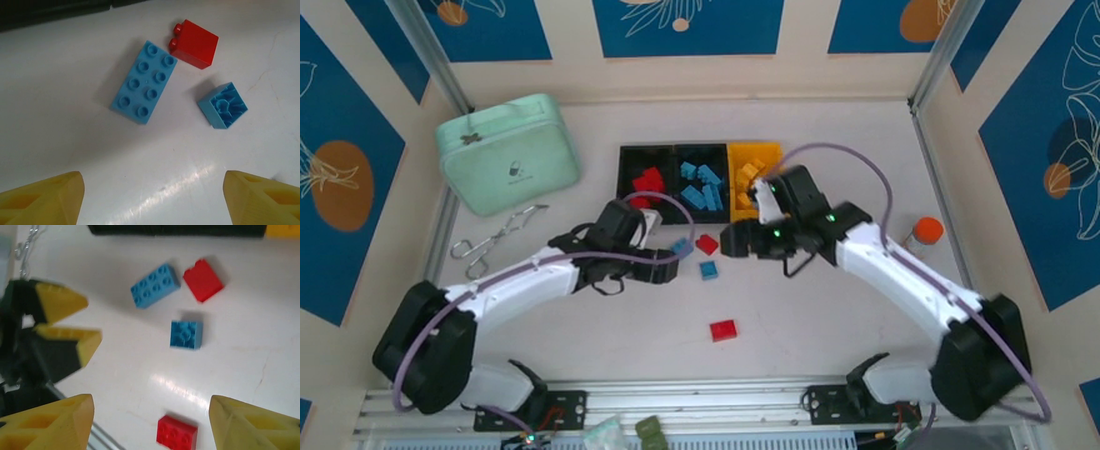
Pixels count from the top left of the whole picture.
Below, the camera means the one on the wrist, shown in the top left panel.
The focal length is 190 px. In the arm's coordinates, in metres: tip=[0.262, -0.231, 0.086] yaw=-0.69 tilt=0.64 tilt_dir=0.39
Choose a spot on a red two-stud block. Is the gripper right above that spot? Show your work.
Red two-stud block: at (195, 43)
Going straight down, the gripper lands at: (127, 161)
Offset right in the image ≈ 0.060 m
Offset up in the image ≈ 0.105 m
Image right, in the arm's axes = (cos(yaw), sin(yaw)) = (cos(-0.69), sin(-0.69)) = (0.771, -0.637)
Image up, in the arm's axes = (-sin(yaw), cos(yaw)) = (0.637, 0.771)
Move = offset right * image right + offset up * image up = 0.060 * (0.771, -0.637) + 0.105 * (0.637, 0.771) = (0.113, 0.043) m
Target = tip + move = (0.262, -0.231) + (0.113, 0.043) = (0.375, -0.188) m
Distance to move = sqrt(0.113^2 + 0.043^2) = 0.121 m
Lined up (within 0.02 m)? 0.121 >= 0.02, so no
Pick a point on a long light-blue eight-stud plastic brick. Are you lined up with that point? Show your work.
Long light-blue eight-stud plastic brick: at (144, 82)
Going straight down, the gripper lands at: (127, 161)
Offset right in the image ≈ 0.010 m
Offset up in the image ≈ 0.064 m
Image right, in the arm's axes = (cos(yaw), sin(yaw)) = (cos(-0.69), sin(-0.69)) = (0.771, -0.637)
Image up, in the arm's axes = (-sin(yaw), cos(yaw)) = (0.637, 0.771)
Move = offset right * image right + offset up * image up = 0.010 * (0.771, -0.637) + 0.064 * (0.637, 0.771) = (0.048, 0.043) m
Target = tip + move = (0.262, -0.231) + (0.048, 0.043) = (0.310, -0.188) m
Distance to move = sqrt(0.048^2 + 0.043^2) = 0.064 m
Lined up (within 0.02 m)? 0.064 >= 0.02, so no
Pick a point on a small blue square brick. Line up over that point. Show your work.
Small blue square brick: at (223, 105)
Going straight down, the gripper lands at: (127, 161)
Offset right in the image ≈ 0.091 m
Offset up in the image ≈ 0.050 m
Image right, in the arm's axes = (cos(yaw), sin(yaw)) = (cos(-0.69), sin(-0.69)) = (0.771, -0.637)
Image up, in the arm's axes = (-sin(yaw), cos(yaw)) = (0.637, 0.771)
Move = offset right * image right + offset up * image up = 0.091 * (0.771, -0.637) + 0.050 * (0.637, 0.771) = (0.102, -0.019) m
Target = tip + move = (0.262, -0.231) + (0.102, -0.019) = (0.364, -0.250) m
Distance to move = sqrt(0.102^2 + (-0.019)^2) = 0.104 m
Lined up before moving (within 0.02 m)? 0.104 >= 0.02, so no
